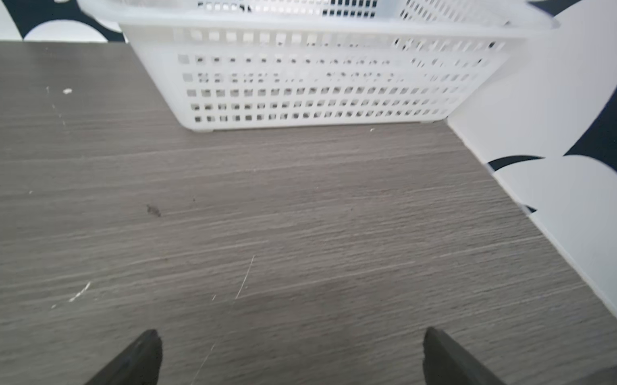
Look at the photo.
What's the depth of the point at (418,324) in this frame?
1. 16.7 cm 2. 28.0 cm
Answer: 1.
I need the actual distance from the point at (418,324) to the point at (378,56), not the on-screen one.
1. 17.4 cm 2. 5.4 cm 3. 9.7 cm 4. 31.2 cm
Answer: 1.
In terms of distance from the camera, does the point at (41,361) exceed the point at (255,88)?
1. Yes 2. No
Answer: 2.
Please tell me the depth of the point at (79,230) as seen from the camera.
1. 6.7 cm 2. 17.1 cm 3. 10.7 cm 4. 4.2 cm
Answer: 2.
